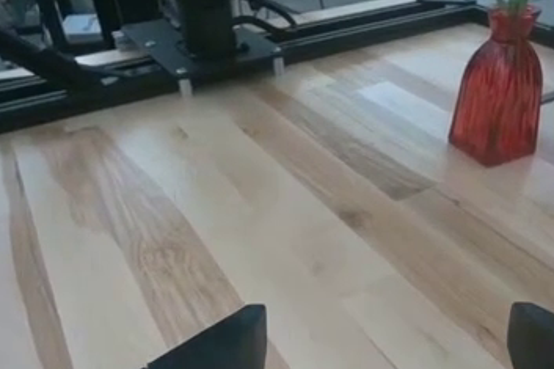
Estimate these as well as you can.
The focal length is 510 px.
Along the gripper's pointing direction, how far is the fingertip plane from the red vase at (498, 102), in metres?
It's 0.292 metres.

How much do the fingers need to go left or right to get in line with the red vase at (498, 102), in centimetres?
It's 10.6 centimetres right.

